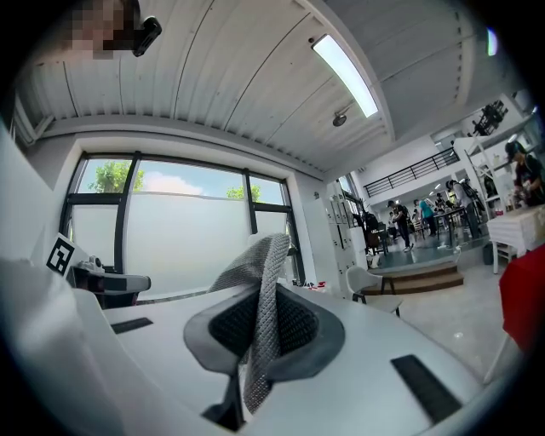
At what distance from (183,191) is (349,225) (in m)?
2.97

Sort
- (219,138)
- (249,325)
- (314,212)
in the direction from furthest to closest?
(314,212)
(219,138)
(249,325)

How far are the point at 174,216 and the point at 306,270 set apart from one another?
2.23 m

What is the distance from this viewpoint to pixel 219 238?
5.431 ft

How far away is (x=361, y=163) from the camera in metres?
2.35

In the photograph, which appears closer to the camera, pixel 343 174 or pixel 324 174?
pixel 343 174

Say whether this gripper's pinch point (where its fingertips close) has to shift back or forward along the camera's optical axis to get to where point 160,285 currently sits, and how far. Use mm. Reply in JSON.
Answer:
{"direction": "forward", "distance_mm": 983}

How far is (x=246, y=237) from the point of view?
1900 mm

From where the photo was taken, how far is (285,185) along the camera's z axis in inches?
105.19

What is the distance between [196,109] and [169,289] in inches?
86.02

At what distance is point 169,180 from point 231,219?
1026mm

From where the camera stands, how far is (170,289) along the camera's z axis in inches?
45.21

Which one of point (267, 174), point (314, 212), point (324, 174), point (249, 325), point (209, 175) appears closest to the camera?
point (249, 325)

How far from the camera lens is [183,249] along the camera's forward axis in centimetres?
134.9

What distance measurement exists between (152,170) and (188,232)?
99.8cm

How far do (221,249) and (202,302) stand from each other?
1707mm

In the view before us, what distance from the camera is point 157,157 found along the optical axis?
1342 millimetres

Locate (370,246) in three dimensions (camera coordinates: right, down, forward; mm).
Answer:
(2445, 611, 2603)

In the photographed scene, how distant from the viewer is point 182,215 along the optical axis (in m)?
1.44

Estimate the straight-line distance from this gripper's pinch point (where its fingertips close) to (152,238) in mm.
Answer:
1694

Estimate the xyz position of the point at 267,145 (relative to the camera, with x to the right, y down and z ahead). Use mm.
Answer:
(-24, -1329, 2063)

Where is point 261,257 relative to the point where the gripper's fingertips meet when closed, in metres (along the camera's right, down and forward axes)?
(-0.001, -0.019, 0.010)

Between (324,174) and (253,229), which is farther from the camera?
(324,174)

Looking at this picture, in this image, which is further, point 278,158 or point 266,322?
point 278,158

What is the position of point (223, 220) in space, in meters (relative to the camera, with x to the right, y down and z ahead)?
(-0.642, -0.014, 1.756)

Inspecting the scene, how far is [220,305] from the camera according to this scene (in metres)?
0.07

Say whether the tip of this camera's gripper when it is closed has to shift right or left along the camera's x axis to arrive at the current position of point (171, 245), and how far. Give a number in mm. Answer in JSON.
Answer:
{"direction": "left", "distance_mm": 1124}
